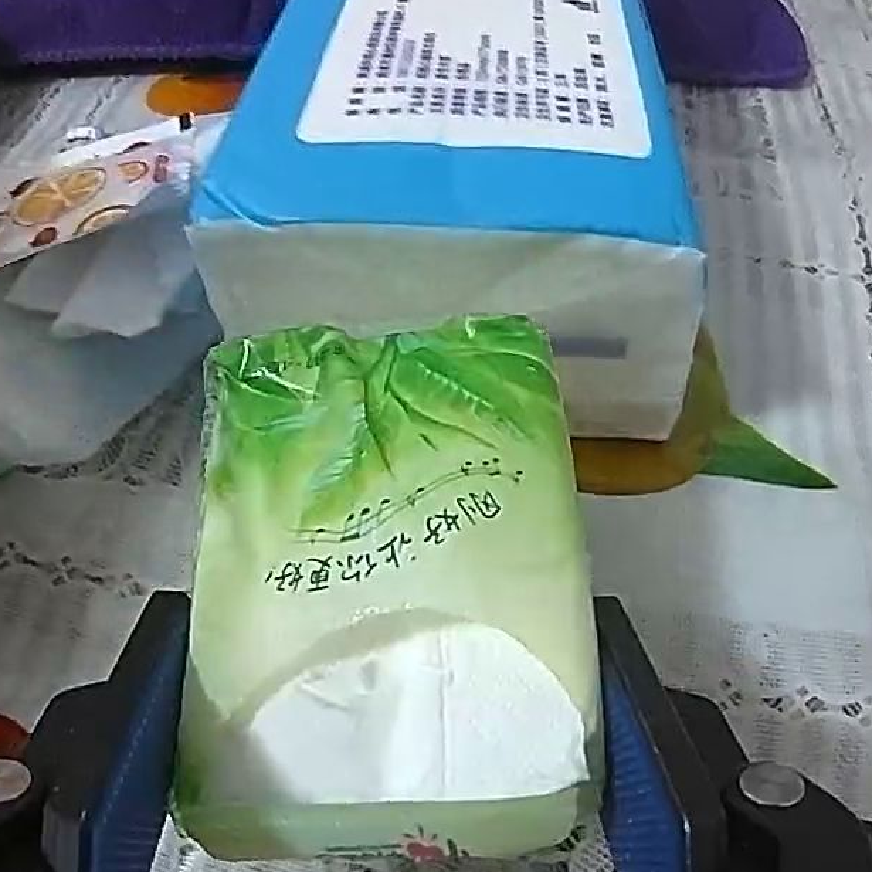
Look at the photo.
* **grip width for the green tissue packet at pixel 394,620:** 0.05 metres.
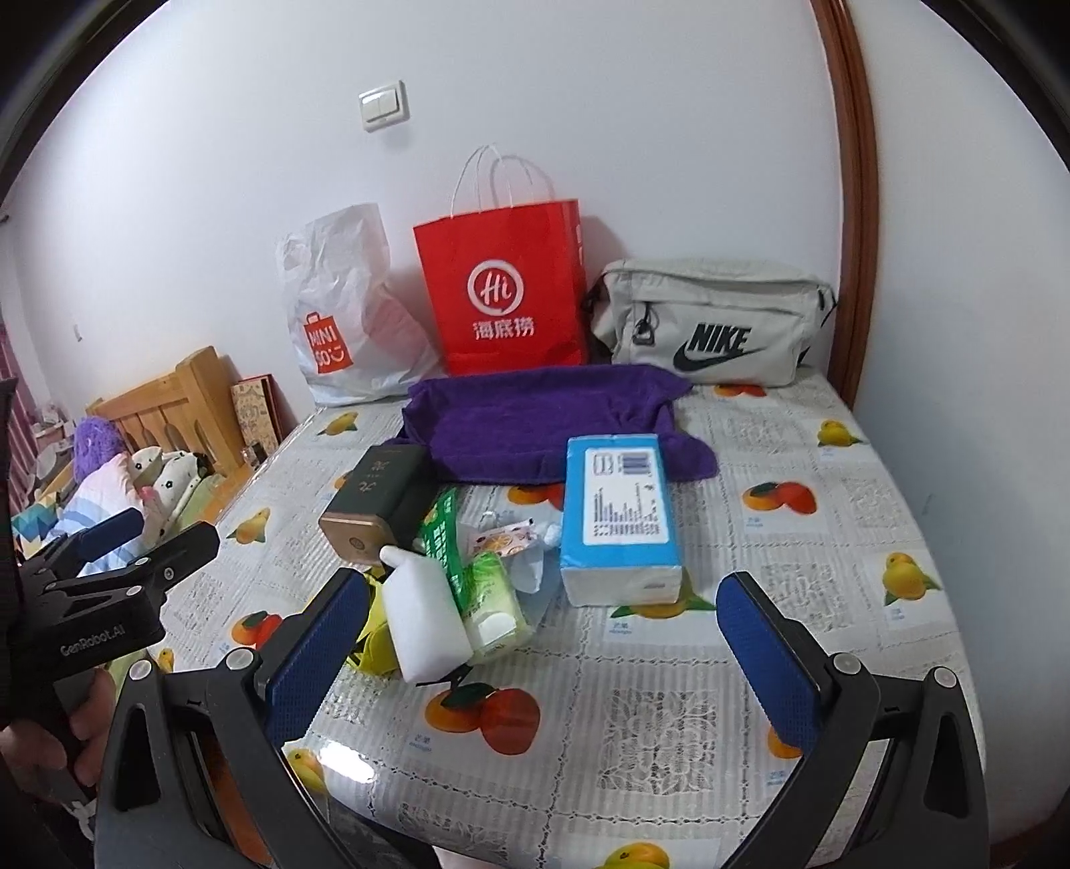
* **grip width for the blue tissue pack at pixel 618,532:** 0.09 metres.
